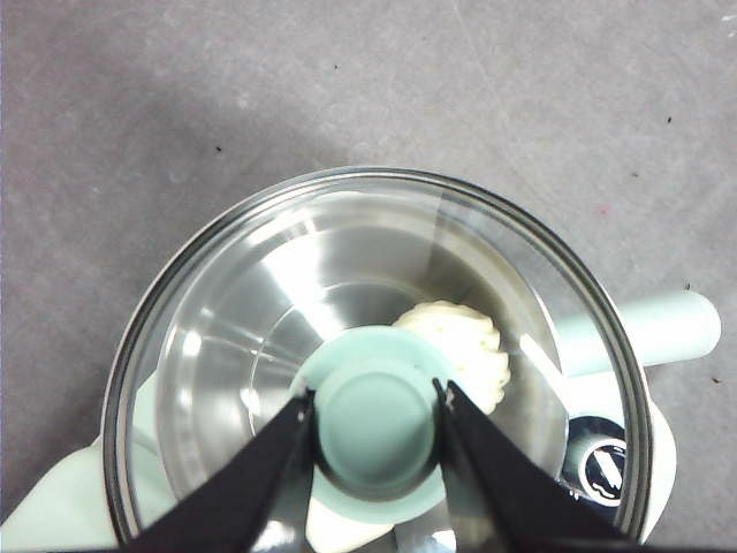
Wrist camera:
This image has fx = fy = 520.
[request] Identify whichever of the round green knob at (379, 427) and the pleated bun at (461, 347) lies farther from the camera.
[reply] The pleated bun.
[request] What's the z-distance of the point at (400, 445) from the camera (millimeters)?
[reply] 106 mm.
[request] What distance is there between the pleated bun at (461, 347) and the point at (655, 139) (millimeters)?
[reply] 296 mm.
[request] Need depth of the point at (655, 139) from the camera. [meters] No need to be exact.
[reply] 0.38 m.
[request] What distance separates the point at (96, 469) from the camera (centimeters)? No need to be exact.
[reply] 24 cm.
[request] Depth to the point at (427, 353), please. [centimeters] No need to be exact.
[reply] 12 cm.
